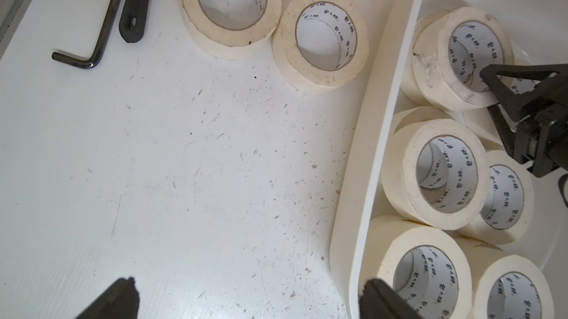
Q1. To push the top roll at <461, 58> closer to the hex key at <109, 24>, which way in the camera image should the gripper shove it, right or left?
A1. left

Q2. Cropping steadily from the left border, which object starts losing pixels first: the top roll at <461, 58> or the hex key at <109, 24>?
A2. the hex key

